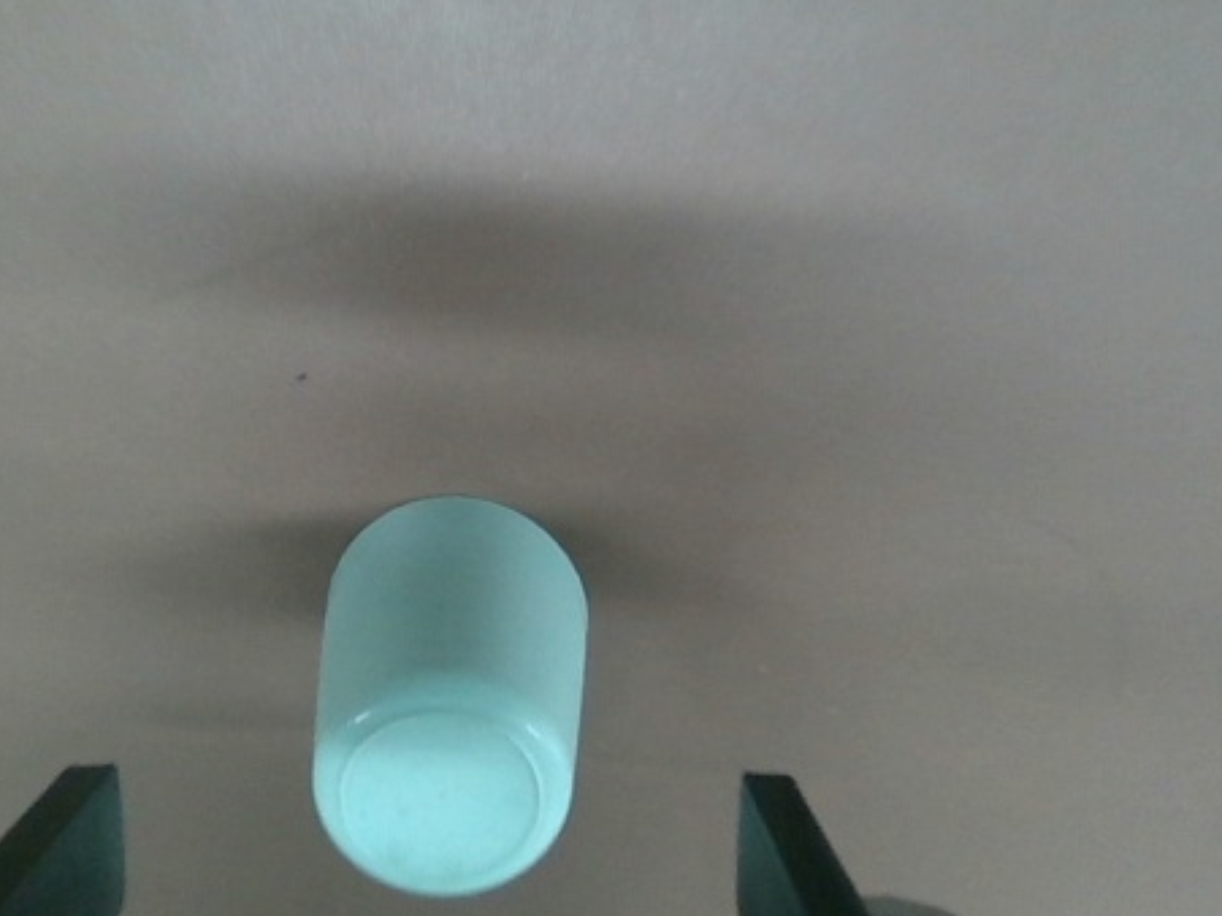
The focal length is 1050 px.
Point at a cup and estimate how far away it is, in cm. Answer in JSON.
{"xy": [453, 687], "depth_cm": 21.8}
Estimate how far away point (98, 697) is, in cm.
30.8
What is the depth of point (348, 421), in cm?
28.4
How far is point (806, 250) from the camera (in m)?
0.27
